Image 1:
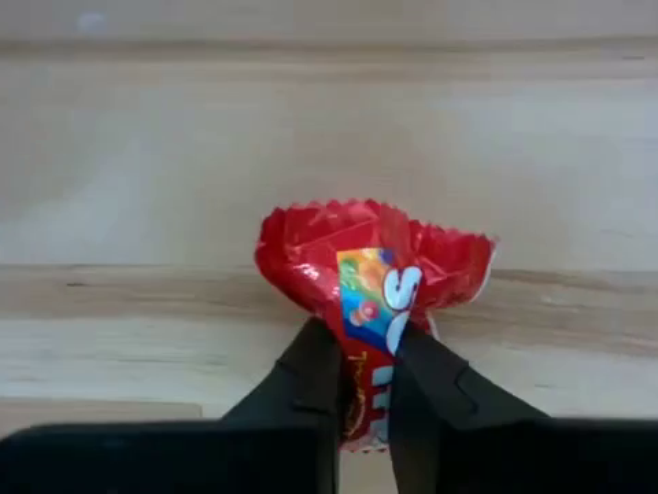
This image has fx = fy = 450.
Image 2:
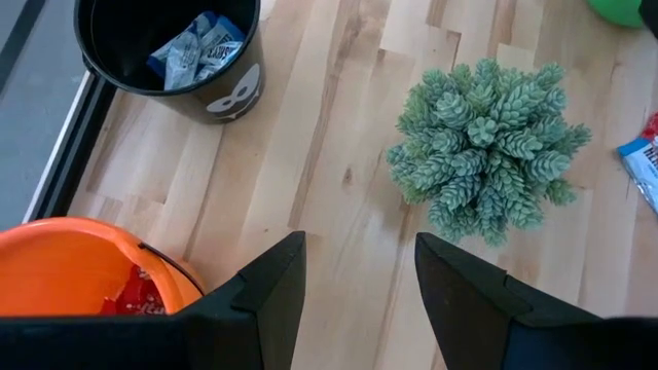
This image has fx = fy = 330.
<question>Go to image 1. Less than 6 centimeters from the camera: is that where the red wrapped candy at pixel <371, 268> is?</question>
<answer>No</answer>
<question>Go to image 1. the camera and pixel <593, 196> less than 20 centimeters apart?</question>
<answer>Yes</answer>
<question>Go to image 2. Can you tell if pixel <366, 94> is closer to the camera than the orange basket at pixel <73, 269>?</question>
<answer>No</answer>
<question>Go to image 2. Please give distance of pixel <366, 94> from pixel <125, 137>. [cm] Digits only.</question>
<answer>26.8</answer>
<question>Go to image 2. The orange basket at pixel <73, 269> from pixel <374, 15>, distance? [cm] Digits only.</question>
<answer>38.9</answer>
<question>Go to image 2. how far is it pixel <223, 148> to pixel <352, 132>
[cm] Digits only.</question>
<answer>14.0</answer>
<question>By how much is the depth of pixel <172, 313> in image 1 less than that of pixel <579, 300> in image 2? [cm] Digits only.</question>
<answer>21.0</answer>
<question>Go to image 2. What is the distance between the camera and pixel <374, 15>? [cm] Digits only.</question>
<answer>38.5</answer>
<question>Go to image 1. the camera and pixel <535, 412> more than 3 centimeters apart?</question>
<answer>Yes</answer>
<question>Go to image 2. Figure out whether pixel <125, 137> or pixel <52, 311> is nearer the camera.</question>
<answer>pixel <52, 311></answer>
